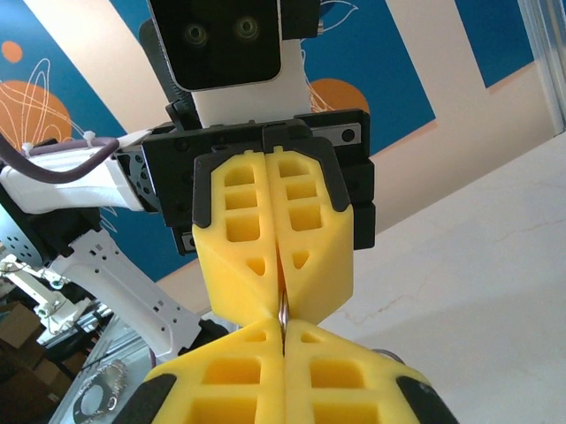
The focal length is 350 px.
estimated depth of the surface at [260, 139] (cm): 15
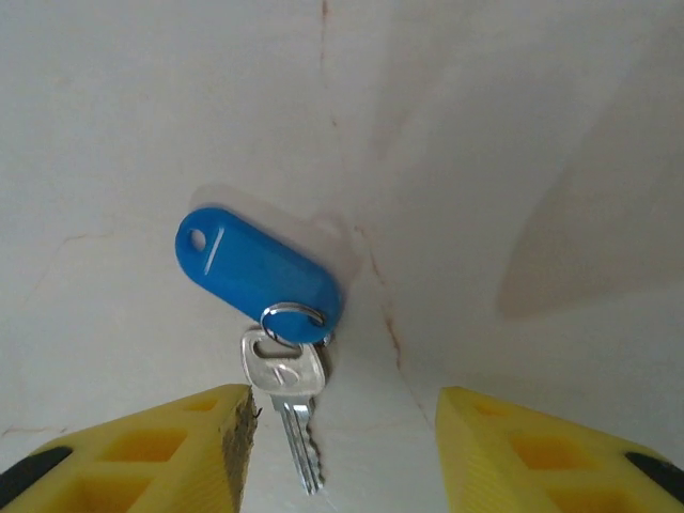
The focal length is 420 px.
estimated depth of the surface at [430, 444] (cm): 11
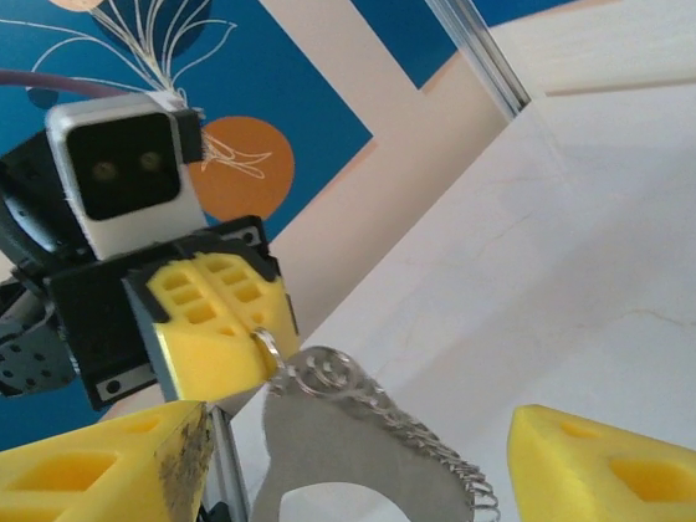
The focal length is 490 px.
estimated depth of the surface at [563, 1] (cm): 62
